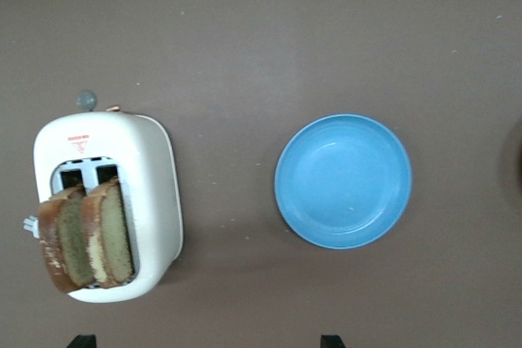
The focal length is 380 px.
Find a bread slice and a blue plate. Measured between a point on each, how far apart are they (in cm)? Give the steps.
Bread slice: pixel (62, 243), depth ~ 37.3 cm
Blue plate: pixel (342, 178), depth ~ 57.1 cm
Offset across the image ~ 34.2 cm
Depth offset = 57.1 - 37.3 = 19.8 cm
Total distance = sqrt(offset across the image**2 + depth offset**2) = sqrt(34.2**2 + 19.8**2) = 39.5 cm
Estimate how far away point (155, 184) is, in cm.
45.4
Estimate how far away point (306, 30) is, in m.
0.55
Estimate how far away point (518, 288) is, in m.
0.59
